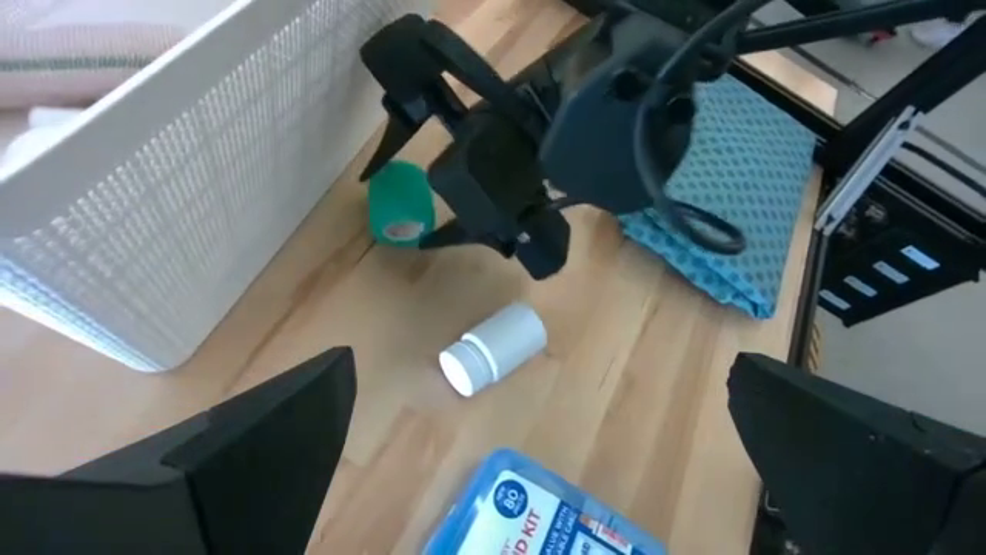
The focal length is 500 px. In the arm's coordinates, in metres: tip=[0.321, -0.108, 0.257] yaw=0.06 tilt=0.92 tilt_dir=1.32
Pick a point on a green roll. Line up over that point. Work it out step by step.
Green roll: at (402, 207)
Going straight down, the gripper lands at: (370, 494)
Error right in the picture ~ -0.006 m (as if seen from straight overhead; perspective puts the point's pixel right of the landing spot)
Error up in the picture ~ 0.192 m
Picture right, in the arm's axes = (cos(yaw), sin(yaw)) = (cos(0.06), sin(0.06)) = (0.998, 0.060)
Picture up, in the arm's axes = (-sin(yaw), cos(yaw)) = (-0.060, 0.998)
Move = error right * picture right + error up * picture up = -0.006 * (0.998, 0.060) + 0.192 * (-0.060, 0.998) = (-0.018, 0.191) m
New position = tip + move = (0.321, -0.108) + (-0.018, 0.191) = (0.303, 0.083) m
Length of the move = sqrt((-0.018)**2 + 0.191**2) = 0.192 m
Lined up before moving (within 0.02 m)? 0.192 >= 0.02, so no
